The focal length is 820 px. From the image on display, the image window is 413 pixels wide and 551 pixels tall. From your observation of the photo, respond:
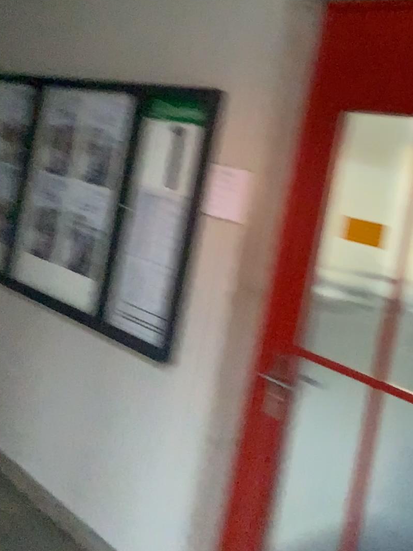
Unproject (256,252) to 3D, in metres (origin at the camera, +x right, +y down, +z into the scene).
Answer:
(0.19, -0.09, 3.03)

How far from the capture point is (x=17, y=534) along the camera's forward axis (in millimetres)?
3675

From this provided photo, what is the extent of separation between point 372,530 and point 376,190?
3.96 ft

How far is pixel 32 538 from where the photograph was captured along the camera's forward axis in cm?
367

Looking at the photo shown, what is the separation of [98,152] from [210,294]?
1.12m

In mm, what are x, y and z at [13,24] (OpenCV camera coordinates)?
(-1154, -1491, 4807)

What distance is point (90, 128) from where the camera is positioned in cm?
401

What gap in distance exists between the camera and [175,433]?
10.9ft

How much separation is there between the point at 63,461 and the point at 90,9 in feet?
7.29

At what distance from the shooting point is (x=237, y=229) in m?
3.11

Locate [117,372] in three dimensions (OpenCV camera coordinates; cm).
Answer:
(-39, 42, 369)

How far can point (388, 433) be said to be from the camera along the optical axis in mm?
2639

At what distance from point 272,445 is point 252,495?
0.65 ft

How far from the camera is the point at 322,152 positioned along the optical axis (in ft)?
9.54

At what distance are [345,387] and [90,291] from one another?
4.84ft

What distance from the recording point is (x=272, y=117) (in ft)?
9.94

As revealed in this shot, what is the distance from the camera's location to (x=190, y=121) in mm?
3380
